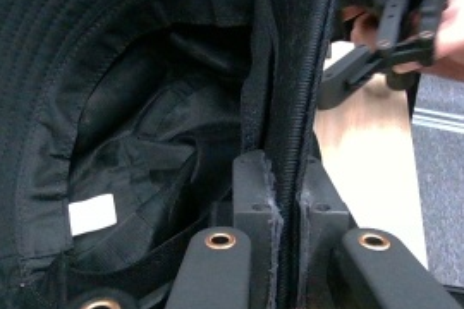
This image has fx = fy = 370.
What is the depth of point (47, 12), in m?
0.204
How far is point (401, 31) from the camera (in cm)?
22.4
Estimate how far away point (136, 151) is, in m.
0.255
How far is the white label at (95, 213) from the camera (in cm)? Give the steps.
True span ≈ 2.9 cm
Endpoints: (69, 221), (114, 208)
Span in pixels = √((114 - 69)² + (221 - 208)²) = 47 px
Distance from the camera = focal length × true span / span in pixels = 370 × 2.9 / 47 = 22.8 cm
